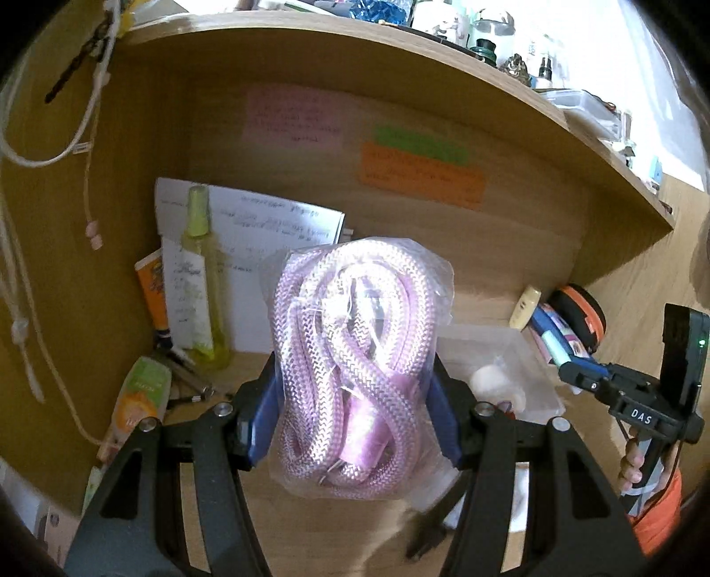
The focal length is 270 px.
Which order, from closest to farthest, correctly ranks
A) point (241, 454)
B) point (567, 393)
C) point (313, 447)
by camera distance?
1. point (241, 454)
2. point (313, 447)
3. point (567, 393)

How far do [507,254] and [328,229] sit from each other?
15.65 inches

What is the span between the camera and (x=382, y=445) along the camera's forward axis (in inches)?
3.77

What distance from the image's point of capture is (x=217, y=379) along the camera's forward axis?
284 millimetres

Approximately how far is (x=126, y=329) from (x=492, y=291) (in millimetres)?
598

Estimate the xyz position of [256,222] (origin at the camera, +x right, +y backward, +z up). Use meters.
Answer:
(-0.087, -0.223, 0.059)

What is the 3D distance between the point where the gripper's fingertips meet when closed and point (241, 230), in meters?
0.167

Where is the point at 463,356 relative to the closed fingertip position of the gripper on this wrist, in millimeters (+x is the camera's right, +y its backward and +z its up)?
(167, -263, -68)

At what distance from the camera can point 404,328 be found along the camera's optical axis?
0.363ft

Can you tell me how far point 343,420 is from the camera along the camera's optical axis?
0.096 metres

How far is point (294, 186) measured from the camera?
1.158ft

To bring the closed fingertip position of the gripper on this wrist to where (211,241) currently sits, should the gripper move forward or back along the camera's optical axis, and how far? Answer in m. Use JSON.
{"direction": "forward", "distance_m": 0.098}

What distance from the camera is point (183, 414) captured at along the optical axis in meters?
0.231

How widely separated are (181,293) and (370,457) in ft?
0.857

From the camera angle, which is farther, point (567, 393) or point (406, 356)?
point (567, 393)

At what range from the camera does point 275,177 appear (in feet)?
1.118

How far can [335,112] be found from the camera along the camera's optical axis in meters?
0.307

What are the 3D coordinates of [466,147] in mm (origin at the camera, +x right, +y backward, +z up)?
(170, -353, 219)

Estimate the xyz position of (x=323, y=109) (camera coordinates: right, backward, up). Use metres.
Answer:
(-0.043, -0.302, 0.238)

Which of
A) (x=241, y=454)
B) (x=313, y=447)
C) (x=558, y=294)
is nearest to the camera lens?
(x=241, y=454)

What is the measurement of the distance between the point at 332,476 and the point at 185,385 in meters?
0.253

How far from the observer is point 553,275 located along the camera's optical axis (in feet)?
1.675

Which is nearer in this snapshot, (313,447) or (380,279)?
(313,447)

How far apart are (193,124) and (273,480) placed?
17.07 inches

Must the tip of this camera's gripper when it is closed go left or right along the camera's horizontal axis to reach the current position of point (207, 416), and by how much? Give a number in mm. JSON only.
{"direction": "left", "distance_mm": 48}

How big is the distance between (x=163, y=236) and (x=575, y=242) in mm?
751

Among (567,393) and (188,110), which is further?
(567,393)
